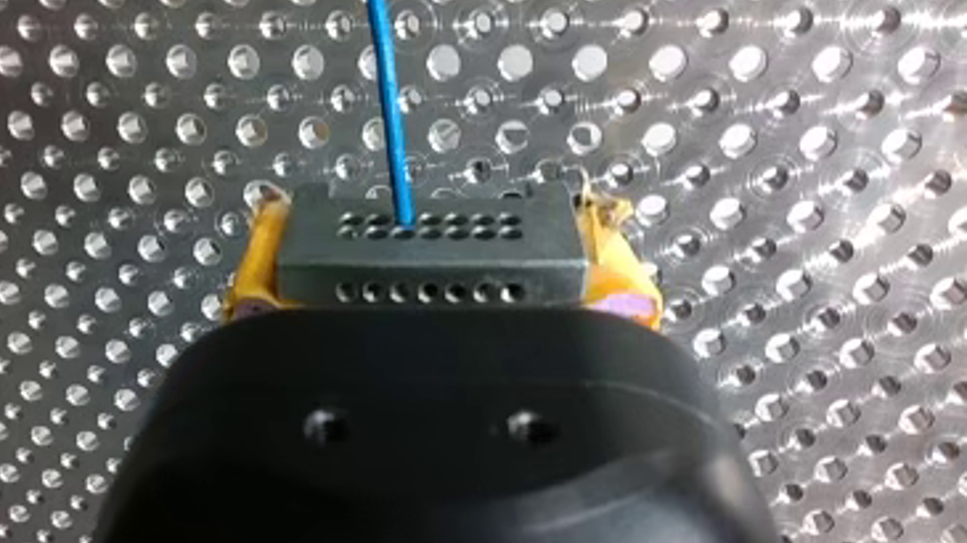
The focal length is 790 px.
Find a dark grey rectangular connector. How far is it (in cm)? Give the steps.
Position in the image: (488, 250)
Edge pixels: (282, 245), (581, 245)
Span in pixels = 581 − 282 = 299 px
True span ≈ 4.2 cm
Depth = focal length × true span ÷ span in pixels = 790 × 4.2 ÷ 299 = 11.1 cm
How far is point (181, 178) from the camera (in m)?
0.256
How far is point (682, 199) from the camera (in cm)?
22.5
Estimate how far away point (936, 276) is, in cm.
21.8
